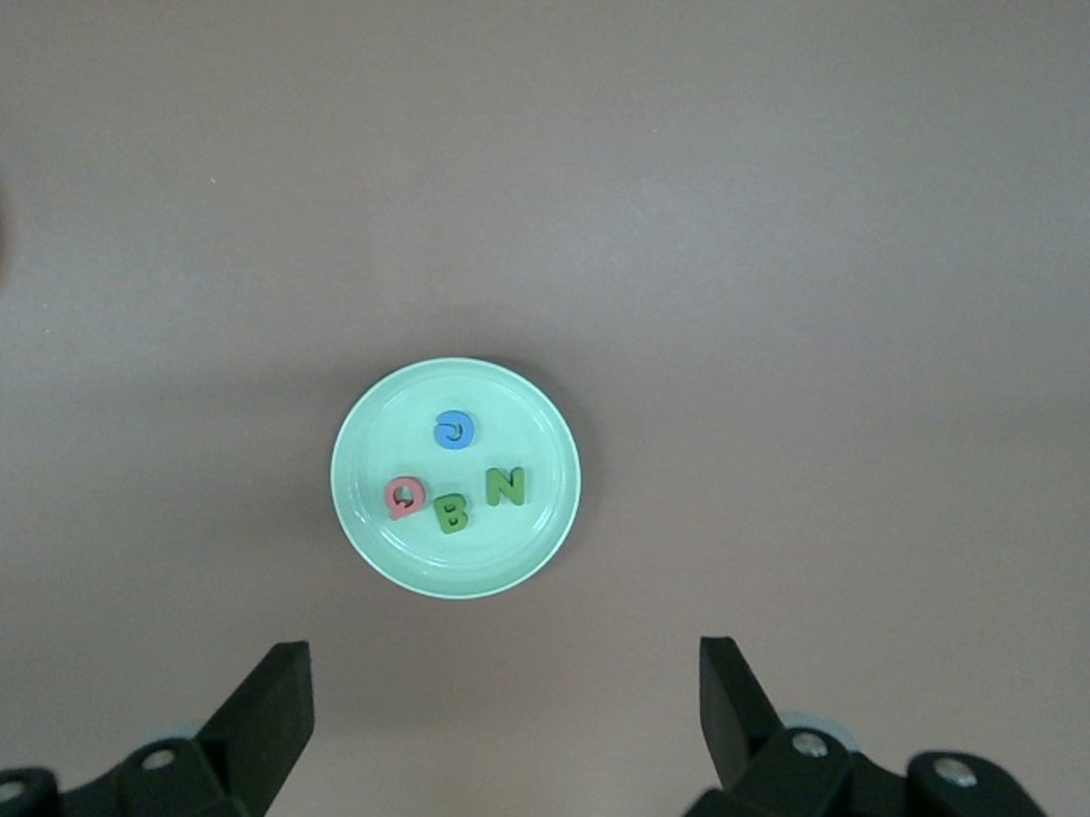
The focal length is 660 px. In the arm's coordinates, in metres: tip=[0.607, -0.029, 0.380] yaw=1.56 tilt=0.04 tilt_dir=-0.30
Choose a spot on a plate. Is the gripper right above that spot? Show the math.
Plate: at (455, 475)
Where the gripper would land: (536, 412)
Offset right in the image ≈ -0.067 m
Offset up in the image ≈ -0.054 m
Image right, in the arm's axes = (cos(yaw), sin(yaw)) = (cos(1.56), sin(1.56)) = (0.011, 1.000)
Image up, in the arm's axes = (-sin(yaw), cos(yaw)) = (-1.000, 0.011)
Move = offset right × image right + offset up × image up = -0.067 × (0.011, 1.000) + (-0.054) × (-1.000, 0.011) = (0.053, -0.068) m
Target = tip + move = (0.607, -0.029) + (0.053, -0.068) = (0.660, -0.097) m
Length of the move = √(0.053² + (-0.068)²) = 0.086 m
Lined up (within 0.02 m)? 0.086 ≥ 0.02, so no
